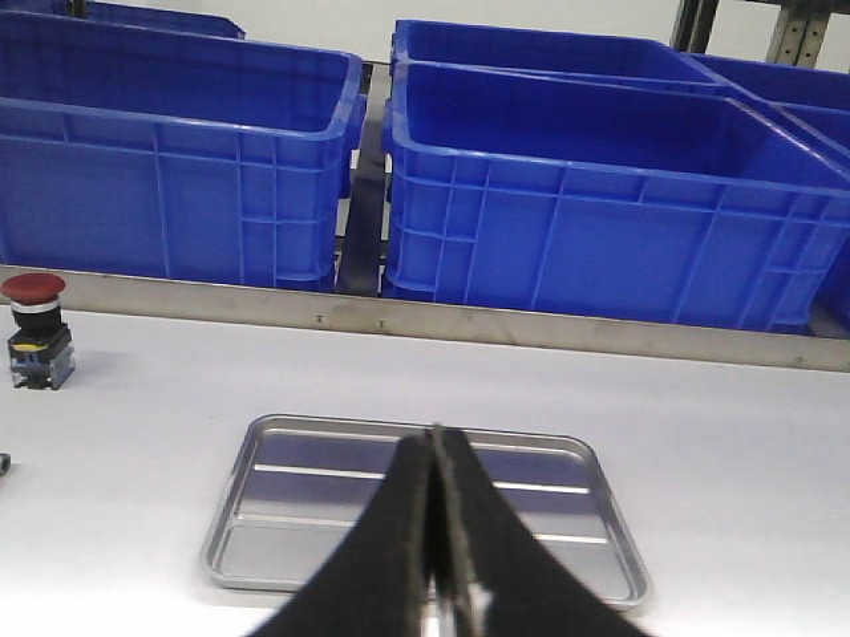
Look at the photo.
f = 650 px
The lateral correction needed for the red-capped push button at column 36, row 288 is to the left.
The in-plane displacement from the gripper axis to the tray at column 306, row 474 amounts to 0.077 m left and 0.173 m down.
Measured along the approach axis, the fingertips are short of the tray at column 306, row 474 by 0.248 m.
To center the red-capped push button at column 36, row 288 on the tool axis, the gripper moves 0.264 m left and 0.076 m down.
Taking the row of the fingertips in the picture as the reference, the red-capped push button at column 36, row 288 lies above it.
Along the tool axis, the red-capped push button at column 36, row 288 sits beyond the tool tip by 0.320 m.
